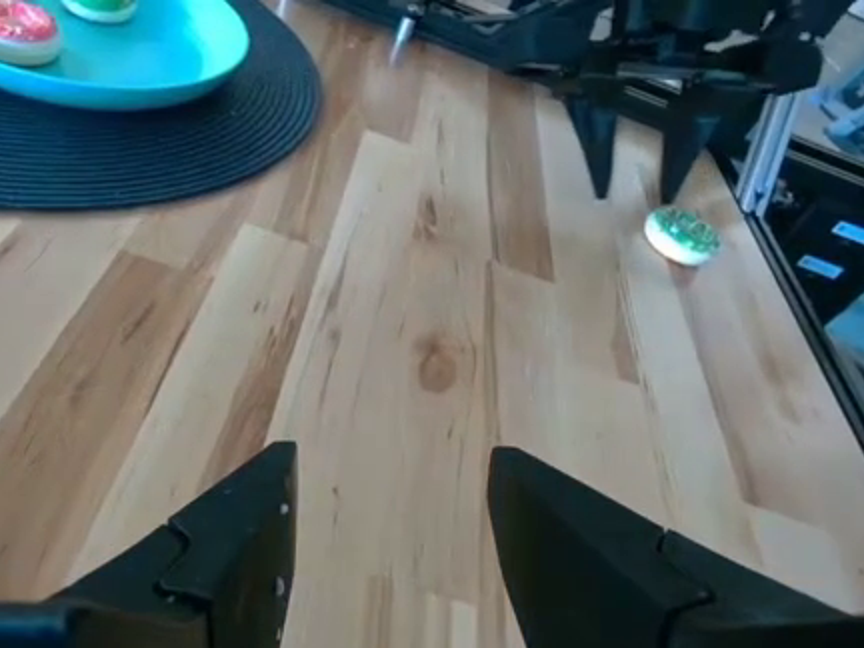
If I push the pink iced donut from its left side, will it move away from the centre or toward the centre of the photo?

Toward the centre.

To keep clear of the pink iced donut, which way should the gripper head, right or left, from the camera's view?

Right.

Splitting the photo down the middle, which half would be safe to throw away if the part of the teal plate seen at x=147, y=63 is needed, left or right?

Right.

